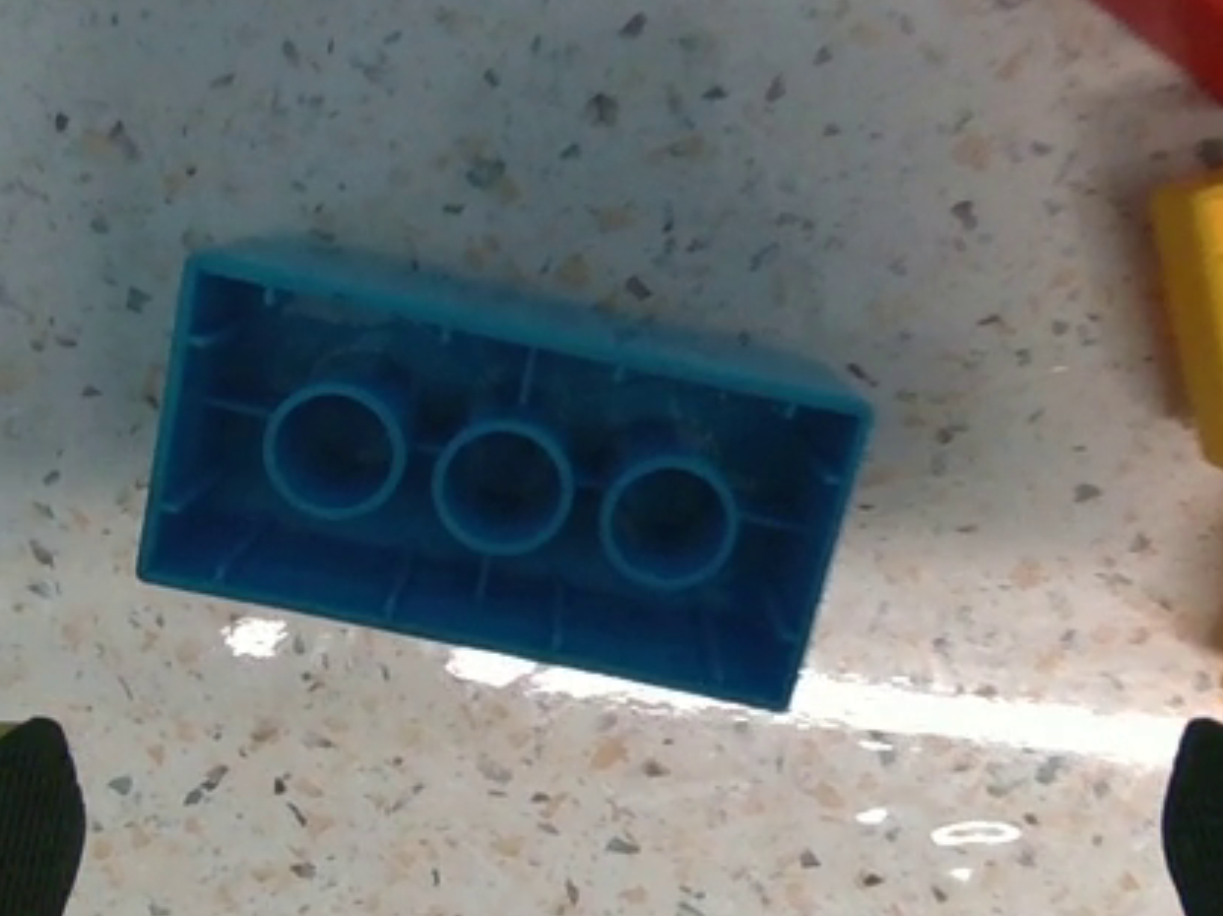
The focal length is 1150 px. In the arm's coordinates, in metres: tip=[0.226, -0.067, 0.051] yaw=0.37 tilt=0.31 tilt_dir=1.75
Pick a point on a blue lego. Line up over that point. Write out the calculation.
Blue lego: pixel (409, 453)
Spot straight below the gripper: (612, 671)
Gap right in the picture ≈ -0.020 m
Gap up in the picture ≈ 0.022 m
Picture right, in the arm's axes = (cos(yaw), sin(yaw)) = (cos(0.37), sin(0.37)) = (0.932, 0.362)
Picture up, in the arm's axes = (-sin(yaw), cos(yaw)) = (-0.362, 0.932)
Move = gap right * picture right + gap up * picture up = -0.020 * (0.932, 0.362) + 0.022 * (-0.362, 0.932) = (-0.027, 0.013) m
Goal = tip + move = (0.226, -0.067) + (-0.027, 0.013) = (0.199, -0.054) m
Length of the move = sqrt((-0.027)^2 + 0.013^2) = 0.030 m
Lined up already (within 0.02 m)? 0.030 >= 0.02, so no
